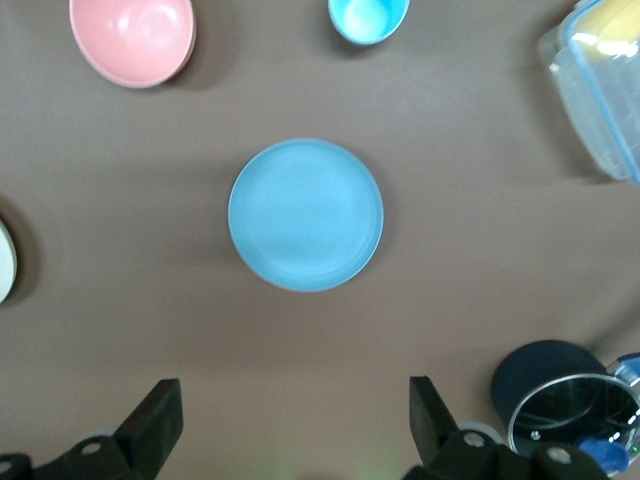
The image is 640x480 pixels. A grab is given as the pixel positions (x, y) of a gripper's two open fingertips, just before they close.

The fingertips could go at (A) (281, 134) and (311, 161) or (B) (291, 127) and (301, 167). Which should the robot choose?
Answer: B

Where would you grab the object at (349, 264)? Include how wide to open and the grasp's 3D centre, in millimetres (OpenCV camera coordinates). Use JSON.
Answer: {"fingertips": [[364, 211], [388, 209]], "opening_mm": 32, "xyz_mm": [70, -41, 505]}

